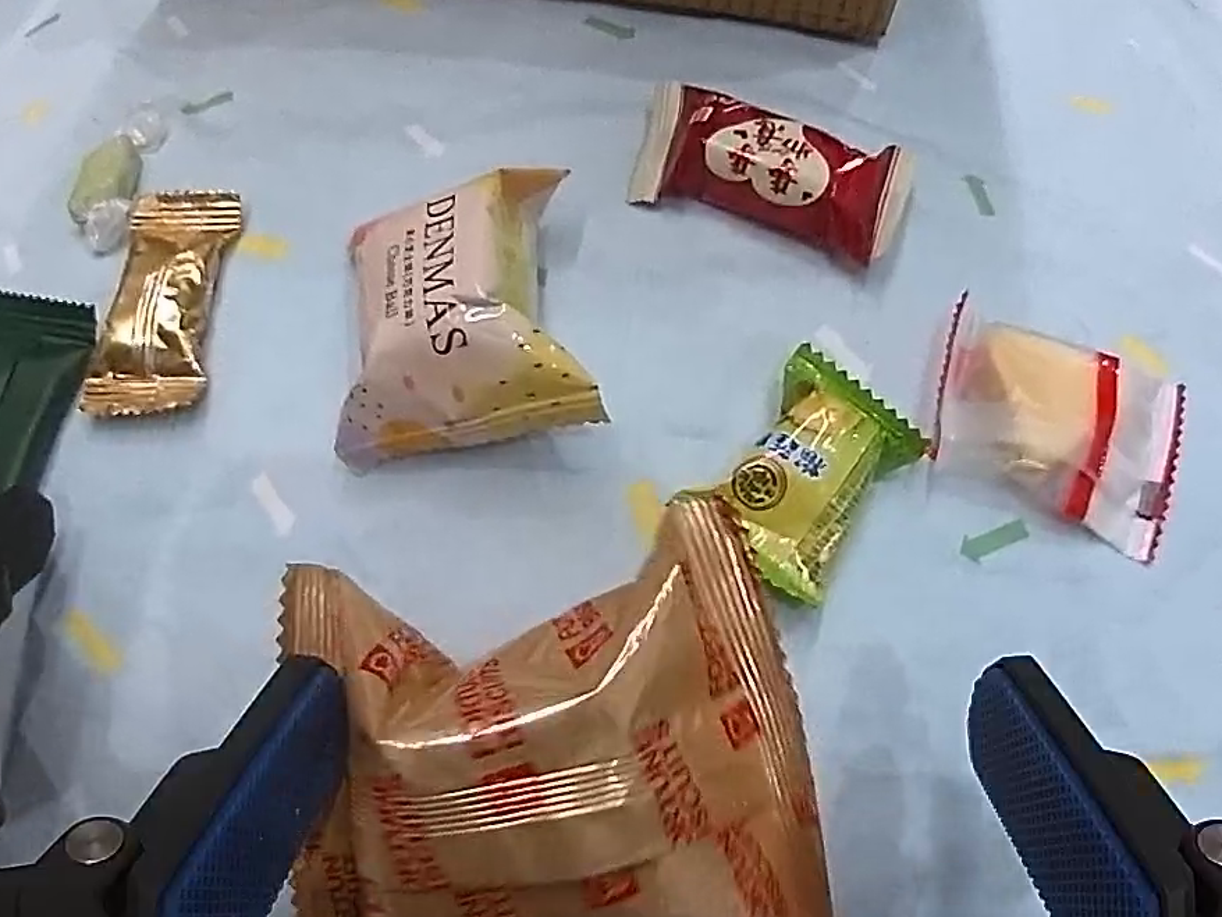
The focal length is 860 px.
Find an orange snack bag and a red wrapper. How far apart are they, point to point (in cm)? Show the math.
Orange snack bag: at (604, 795), depth ≈ 10.1 cm
Red wrapper: at (713, 148), depth ≈ 17.7 cm
Gap in the image plane ≈ 10.7 cm
Depth gap = 17.7 − 10.1 = 7.6 cm
Distance = √(gap in the image plane² + depth gap²) = √(10.7² + 7.6²) = 13.1 cm
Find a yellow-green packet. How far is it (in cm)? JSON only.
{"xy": [798, 487], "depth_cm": 14.6}
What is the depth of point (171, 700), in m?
0.131
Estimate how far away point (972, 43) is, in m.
0.231
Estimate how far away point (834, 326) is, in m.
0.177
